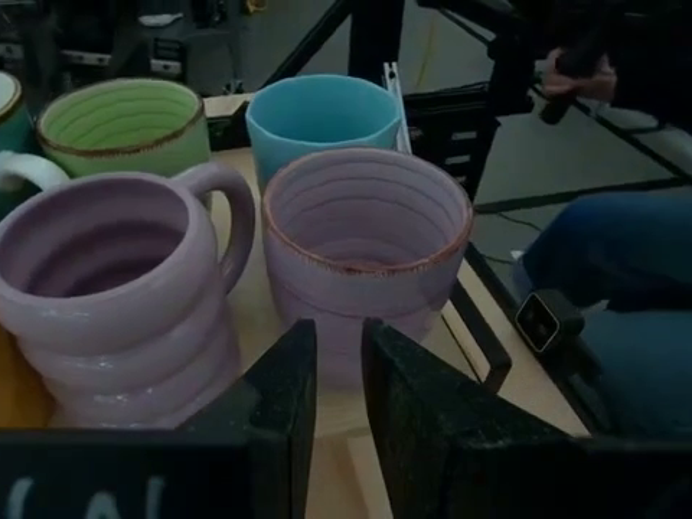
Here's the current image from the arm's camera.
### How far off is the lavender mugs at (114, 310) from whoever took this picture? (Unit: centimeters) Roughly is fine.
15

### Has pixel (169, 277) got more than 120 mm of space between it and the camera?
yes

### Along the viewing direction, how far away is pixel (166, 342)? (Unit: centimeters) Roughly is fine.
17

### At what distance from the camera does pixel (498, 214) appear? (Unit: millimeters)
2528

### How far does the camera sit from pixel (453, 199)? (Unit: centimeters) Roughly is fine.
21

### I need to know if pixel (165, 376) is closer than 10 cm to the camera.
no

